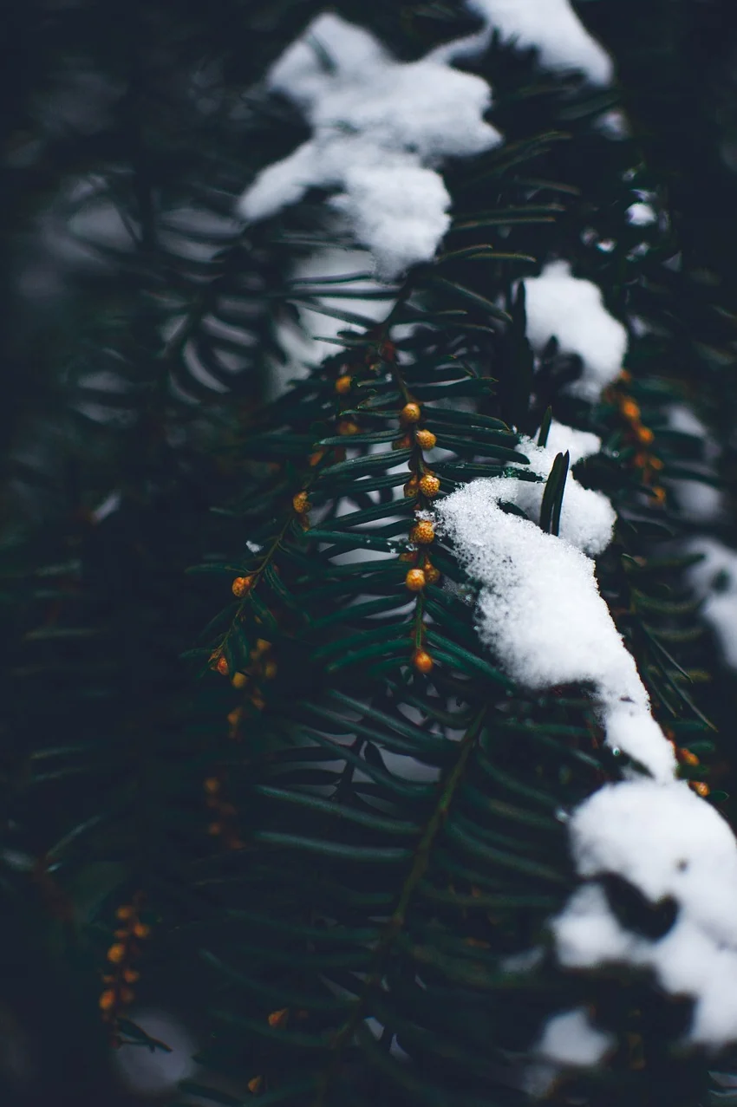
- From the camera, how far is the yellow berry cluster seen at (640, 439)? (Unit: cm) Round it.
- About 19 centimeters.
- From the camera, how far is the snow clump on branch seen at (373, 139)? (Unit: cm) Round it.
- About 21 centimeters.
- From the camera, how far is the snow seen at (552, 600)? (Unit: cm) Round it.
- About 15 centimeters.
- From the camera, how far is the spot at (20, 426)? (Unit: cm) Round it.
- About 25 centimeters.
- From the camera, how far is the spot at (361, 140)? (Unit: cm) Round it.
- About 21 centimeters.
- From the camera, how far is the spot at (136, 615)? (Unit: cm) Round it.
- About 19 centimeters.
